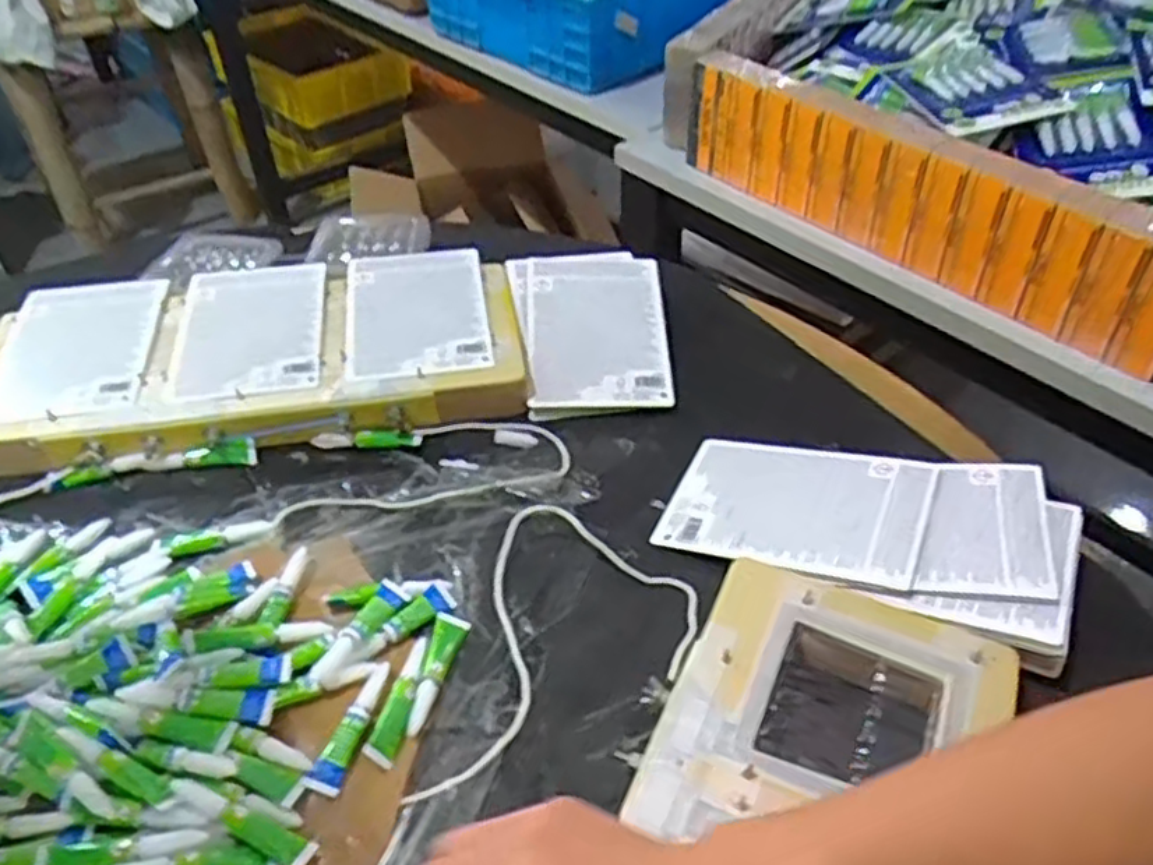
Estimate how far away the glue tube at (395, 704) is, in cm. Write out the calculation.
Edges: (427, 638), (370, 759)
Actual span ≈ 7.8 cm
Apparent span = sqrt((427 - 370)^2 + (759 - 638)^2) = 134 px
Focal length ≈ 880 px
Depth = focal length * actual span / apparent span = 880 * 7.8 / 134 = 51.2 cm
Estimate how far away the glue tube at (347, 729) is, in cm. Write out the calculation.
Edges: (375, 663), (318, 794)
Actual span ≈ 8.0 cm
Apparent span = sqrt((375 - 318)^2 + (794 - 663)^2) = 143 px
Depth = focal length * actual span / apparent span = 880 * 8.0 / 143 = 49.2 cm
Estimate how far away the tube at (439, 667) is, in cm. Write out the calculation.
Edges: (463, 619), (406, 735)
Actual span ≈ 7.7 cm
Apparent span = sqrt((463 - 406)^2 + (735 - 619)^2) = 129 px
Depth = focal length * actual span / apparent span = 880 * 7.7 / 129 = 52.5 cm
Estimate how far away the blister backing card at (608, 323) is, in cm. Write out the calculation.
Edges: (599, 254), (599, 409)
Actual span ≈ 13.0 cm
Apparent span = 409 - 254 = 155 px
Depth = focal length * actual span / apparent span = 880 * 13.0 / 155 = 73.8 cm
